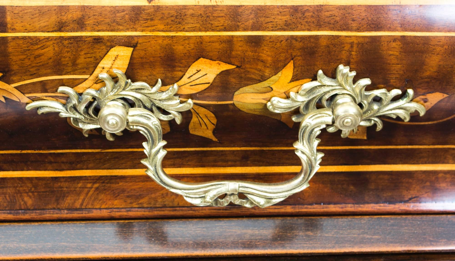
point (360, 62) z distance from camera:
8.2 inches
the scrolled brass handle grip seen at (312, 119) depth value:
8.3 inches
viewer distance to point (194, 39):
8.0 inches
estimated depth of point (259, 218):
9.8 inches
